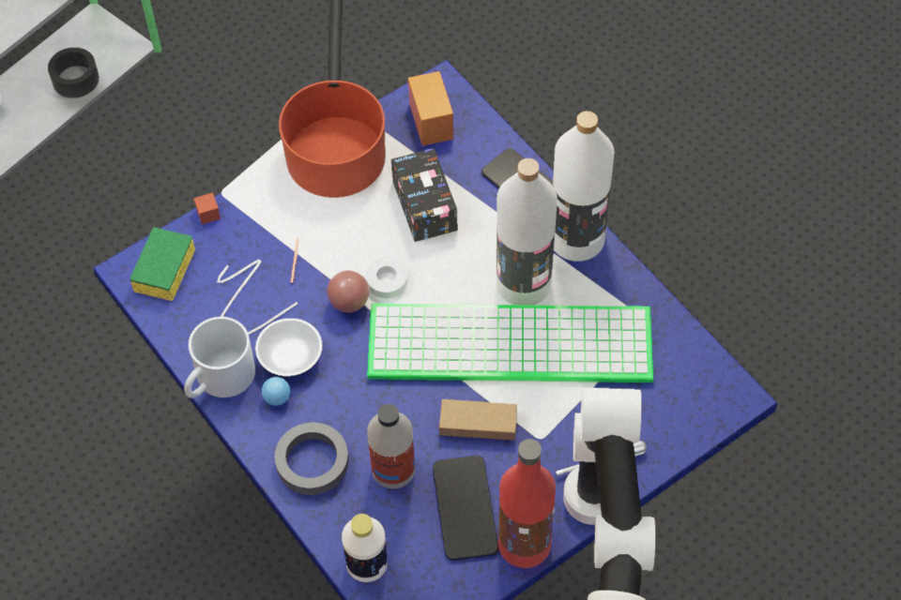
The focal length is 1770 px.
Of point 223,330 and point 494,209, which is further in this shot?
point 494,209

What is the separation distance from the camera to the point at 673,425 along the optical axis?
265.5cm

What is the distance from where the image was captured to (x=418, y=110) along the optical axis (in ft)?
9.469

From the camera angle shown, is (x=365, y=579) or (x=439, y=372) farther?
(x=439, y=372)

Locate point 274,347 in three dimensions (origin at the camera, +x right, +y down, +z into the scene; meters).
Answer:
(-0.271, 0.073, 2.730)

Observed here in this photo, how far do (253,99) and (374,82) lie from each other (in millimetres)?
265

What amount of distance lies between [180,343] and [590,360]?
634 mm

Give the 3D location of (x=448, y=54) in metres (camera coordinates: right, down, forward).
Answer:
(-0.005, -0.539, 3.890)

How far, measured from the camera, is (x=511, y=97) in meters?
3.826

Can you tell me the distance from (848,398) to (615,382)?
903 mm

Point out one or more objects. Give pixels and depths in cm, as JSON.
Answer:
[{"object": "ball", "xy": [348, 291], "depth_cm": 271.4}]

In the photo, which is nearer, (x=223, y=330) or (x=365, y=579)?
(x=365, y=579)

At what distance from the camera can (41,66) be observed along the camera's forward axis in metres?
3.873

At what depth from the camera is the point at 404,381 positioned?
8.863 ft

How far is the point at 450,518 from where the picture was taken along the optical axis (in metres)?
2.571

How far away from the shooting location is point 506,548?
2.509m

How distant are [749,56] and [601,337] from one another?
4.486 feet

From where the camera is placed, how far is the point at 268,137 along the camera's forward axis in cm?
377.7
